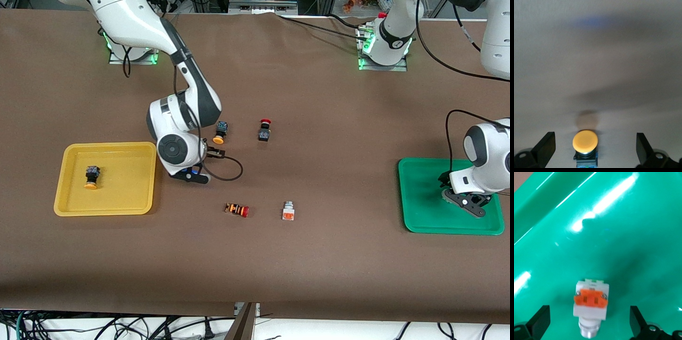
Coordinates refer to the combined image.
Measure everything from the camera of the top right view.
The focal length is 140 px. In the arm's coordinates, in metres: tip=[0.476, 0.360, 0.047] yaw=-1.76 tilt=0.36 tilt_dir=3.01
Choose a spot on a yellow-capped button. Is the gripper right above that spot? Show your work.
Yellow-capped button: pixel (585, 141)
Spot straight below the gripper: (598, 109)
Offset right in the image ~ -0.020 m
Offset up in the image ~ -0.043 m
Image right, in the arm's axes = (cos(yaw), sin(yaw)) = (cos(-1.76), sin(-1.76)) = (-0.188, -0.982)
Image up, in the arm's axes = (-sin(yaw), cos(yaw)) = (0.982, -0.188)
Move = offset right * image right + offset up * image up = -0.020 * (-0.188, -0.982) + (-0.043) * (0.982, -0.188) = (-0.038, 0.028) m
Target = tip + move = (0.476, 0.360) + (-0.038, 0.028) = (0.438, 0.388) m
Length of the move = sqrt((-0.038)**2 + 0.028**2) = 0.047 m
Lined up (within 0.02 m)? 0.047 >= 0.02, so no
